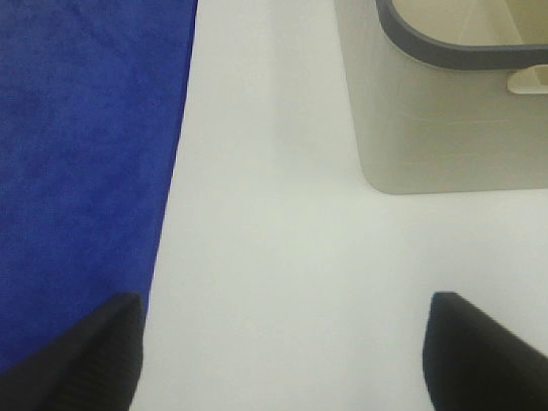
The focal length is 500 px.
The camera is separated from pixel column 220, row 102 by 21in.
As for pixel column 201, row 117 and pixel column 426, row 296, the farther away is pixel column 201, row 117.
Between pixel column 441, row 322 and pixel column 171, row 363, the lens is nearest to pixel column 441, row 322.
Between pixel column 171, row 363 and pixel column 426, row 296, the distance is 9in.
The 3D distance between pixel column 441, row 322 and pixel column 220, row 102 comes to 18in.
